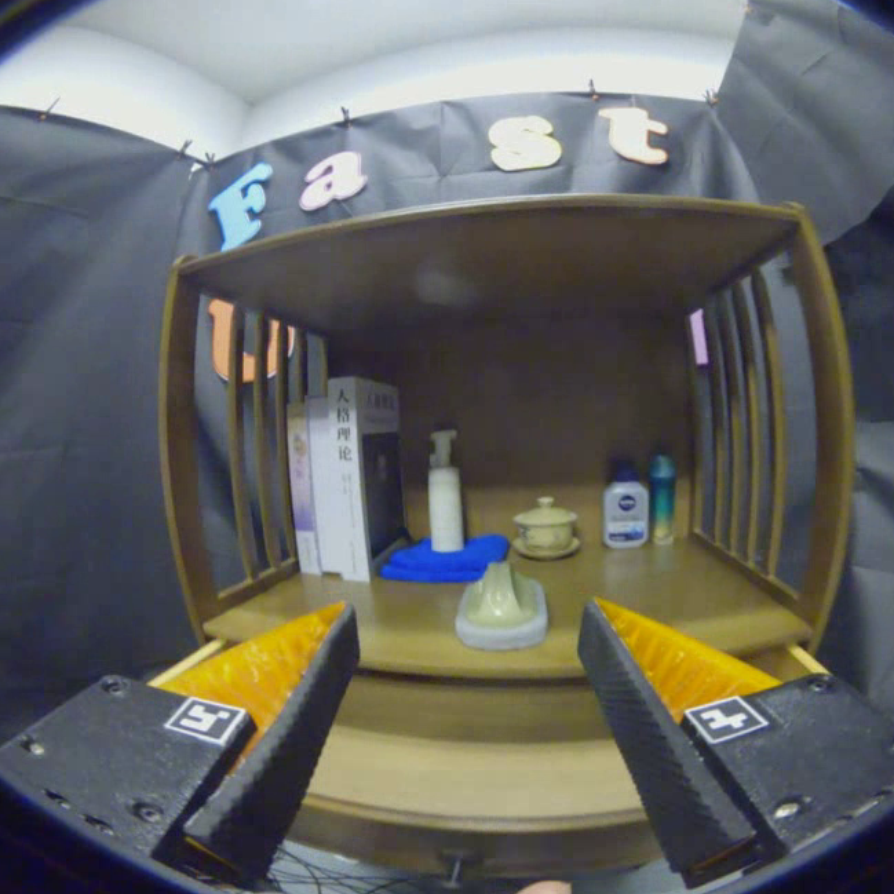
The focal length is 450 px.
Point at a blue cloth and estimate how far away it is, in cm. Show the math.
Location: (416, 564)
Edge pixels: (384, 565), (505, 556)
Apparent size = √((505 − 384)² + (565 − 556)²) = 121 px
Real size ≈ 14.6 cm
Depth = focal length × real size / apparent size = 450 × 14.6 / 121 = 54.3 cm
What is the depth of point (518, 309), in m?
0.55
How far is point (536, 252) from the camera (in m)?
0.38
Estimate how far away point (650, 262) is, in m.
0.38
